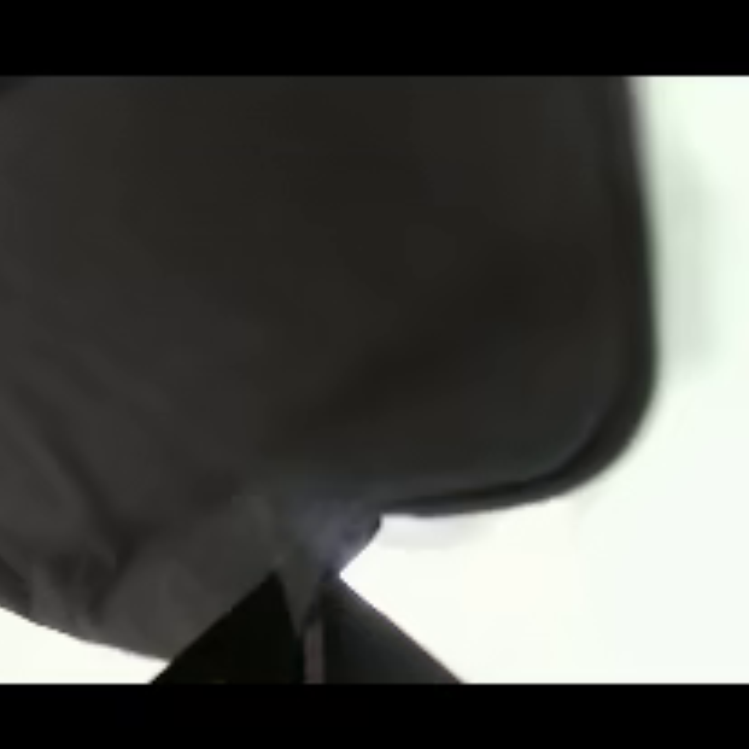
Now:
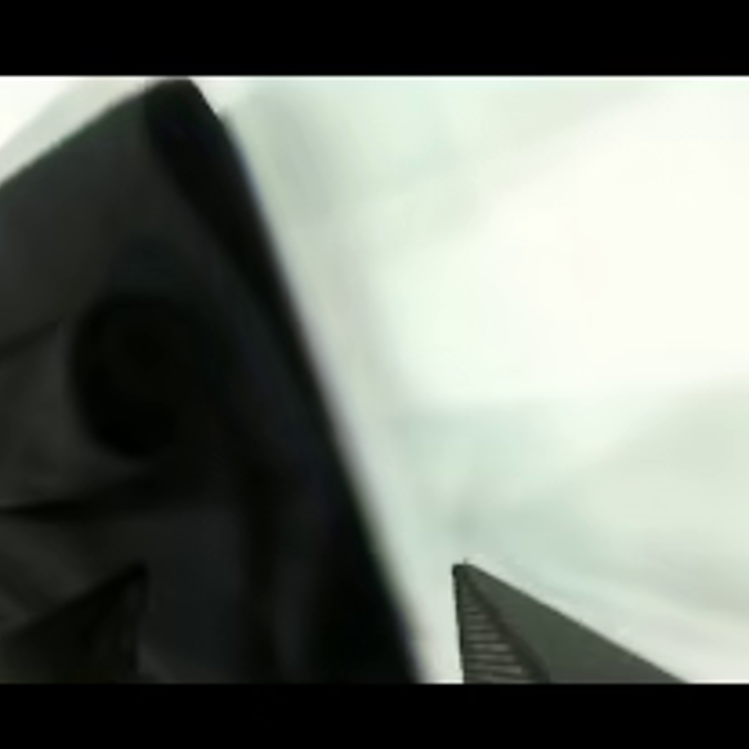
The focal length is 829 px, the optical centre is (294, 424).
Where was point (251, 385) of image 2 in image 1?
out of view
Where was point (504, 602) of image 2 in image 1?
on the gripper
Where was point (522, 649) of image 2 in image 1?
on the gripper
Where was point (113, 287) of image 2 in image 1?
out of view
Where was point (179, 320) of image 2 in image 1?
out of view
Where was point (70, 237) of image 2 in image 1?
out of view
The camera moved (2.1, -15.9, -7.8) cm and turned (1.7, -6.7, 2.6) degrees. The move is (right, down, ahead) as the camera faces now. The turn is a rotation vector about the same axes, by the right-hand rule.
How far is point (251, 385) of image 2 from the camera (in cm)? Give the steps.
Match in image 1: out of view, so can't triangulate
Depth by eye: about 19.3 cm
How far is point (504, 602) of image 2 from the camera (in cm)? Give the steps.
Match in image 1: it moves with the camera, so can't triangulate
Depth by eye: about 16.8 cm
